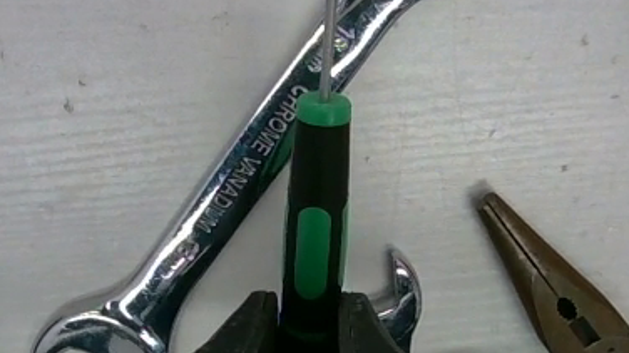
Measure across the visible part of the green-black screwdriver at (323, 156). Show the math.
True size ≈ 1.0 cm
Edge pixels: (293, 155), (348, 158)
Size in pixels = √((348 - 293)² + (158 - 155)²) = 55 px
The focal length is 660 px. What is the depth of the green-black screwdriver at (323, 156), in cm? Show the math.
Distance from the camera = focal length × true size / size in pixels = 660 × 1.0 / 55 = 12.0 cm
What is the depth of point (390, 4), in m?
0.139
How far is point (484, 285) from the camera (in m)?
0.175
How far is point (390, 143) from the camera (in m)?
0.156
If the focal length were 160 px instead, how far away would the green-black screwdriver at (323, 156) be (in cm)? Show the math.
Distance from the camera = focal length × true size / size in pixels = 160 × 1.0 / 55 = 2.9 cm
